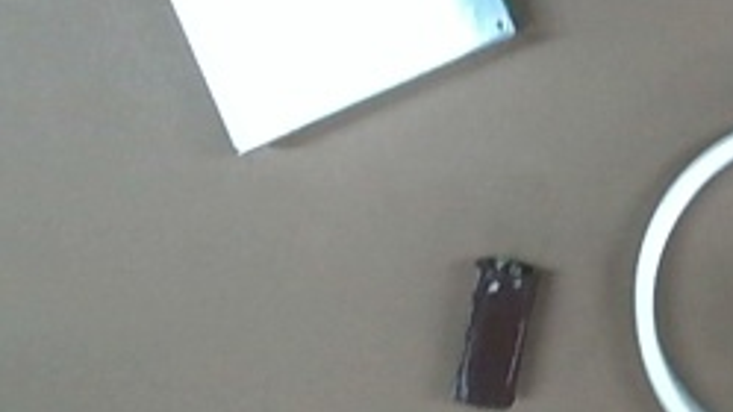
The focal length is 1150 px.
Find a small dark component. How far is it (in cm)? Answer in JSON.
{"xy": [507, 281], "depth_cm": 49.4}
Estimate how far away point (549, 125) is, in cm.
51.2
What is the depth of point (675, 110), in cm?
50.7
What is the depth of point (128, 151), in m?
0.529
